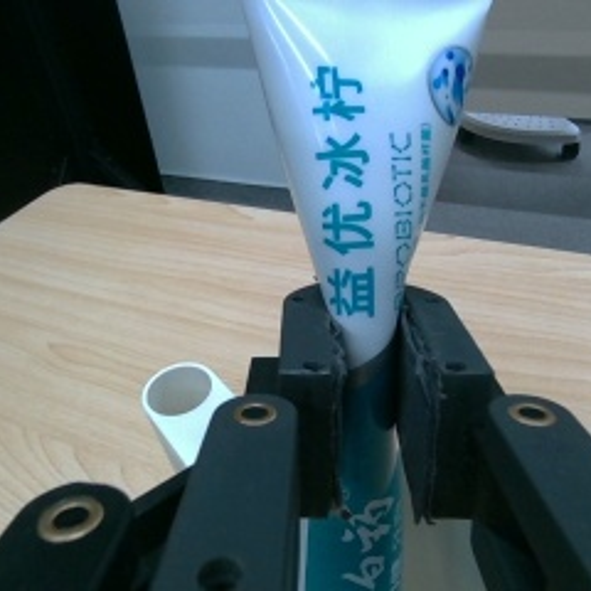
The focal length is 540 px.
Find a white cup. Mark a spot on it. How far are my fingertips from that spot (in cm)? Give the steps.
Where the fingertips would meet: at (356, 326), depth ≈ 11.2 cm
White cup: at (185, 407), depth ≈ 16.4 cm
Ahead = object depth - fingertip depth = 16.4 - 11.2 = 5.2 cm
Right of the fingertips ≈ -4.8 cm
Down from the fingertips ≈ 2.8 cm
Total distance = √(ahead² + right² + down²) = √(5.2² + (-4.8)² + 2.8²) = 7.6 cm
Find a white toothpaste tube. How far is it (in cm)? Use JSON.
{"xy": [365, 148], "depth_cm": 7.9}
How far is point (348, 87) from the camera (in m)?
0.076
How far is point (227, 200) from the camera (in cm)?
161.0
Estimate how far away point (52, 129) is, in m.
1.314
